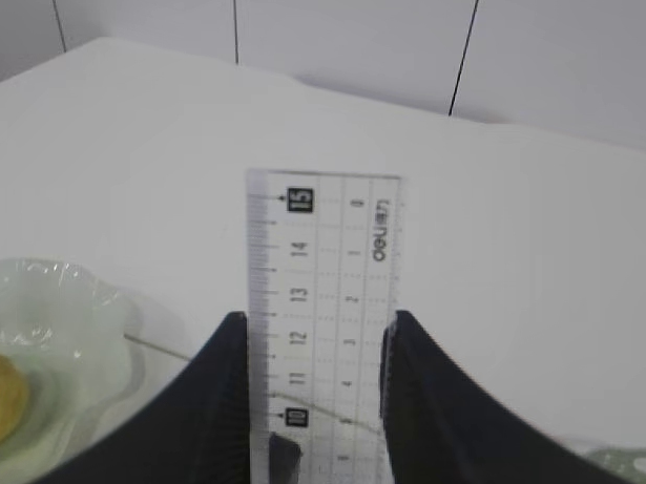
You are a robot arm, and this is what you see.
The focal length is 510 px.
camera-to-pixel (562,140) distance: 80.1 cm
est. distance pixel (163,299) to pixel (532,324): 35.9 cm
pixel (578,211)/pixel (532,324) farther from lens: Pixel (578,211)
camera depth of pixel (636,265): 58.5 cm
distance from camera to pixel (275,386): 11.9 cm
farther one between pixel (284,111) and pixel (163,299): Pixel (284,111)
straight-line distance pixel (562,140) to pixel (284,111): 43.8 cm
